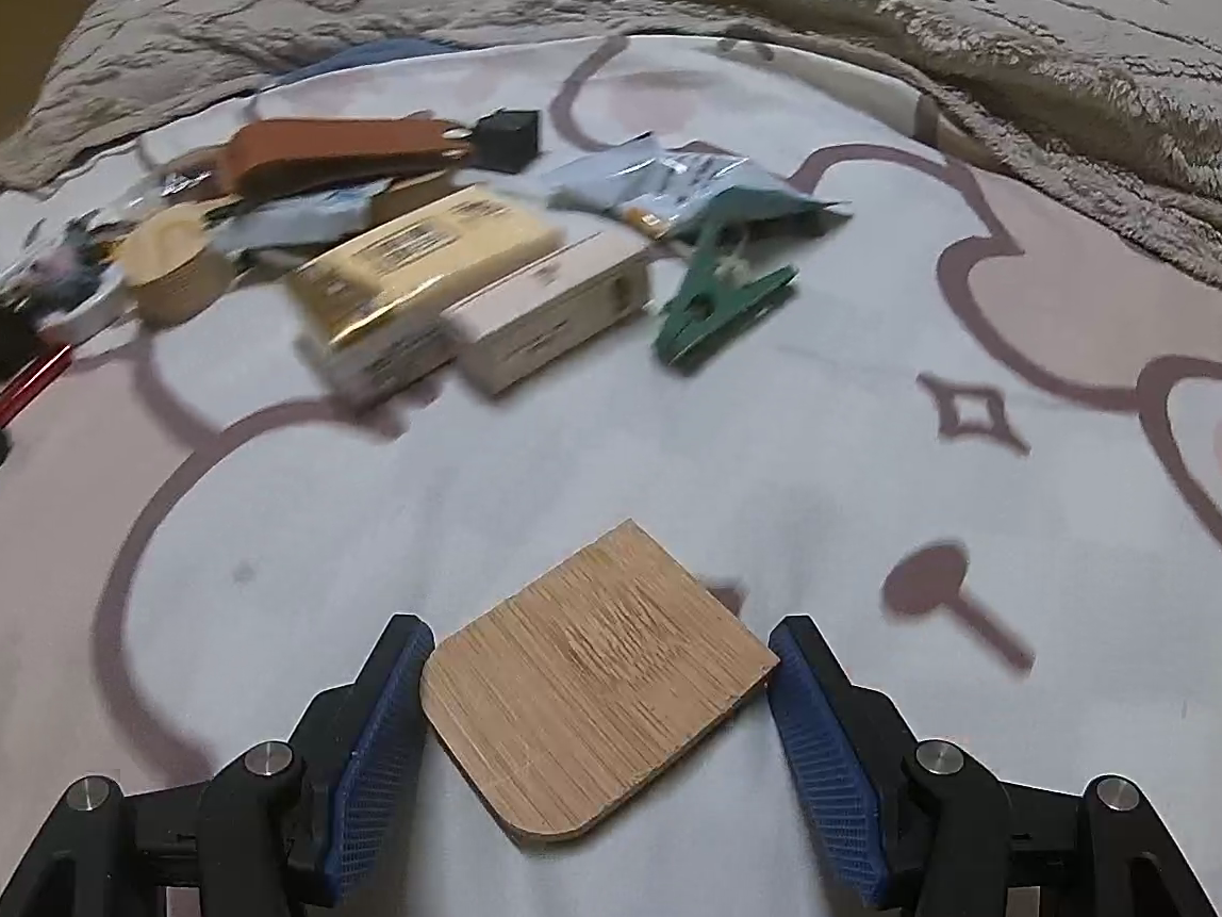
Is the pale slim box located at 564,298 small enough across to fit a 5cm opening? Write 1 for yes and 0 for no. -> 1
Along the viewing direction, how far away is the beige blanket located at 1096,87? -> 19.1cm.
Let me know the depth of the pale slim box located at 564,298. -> 16.3cm.
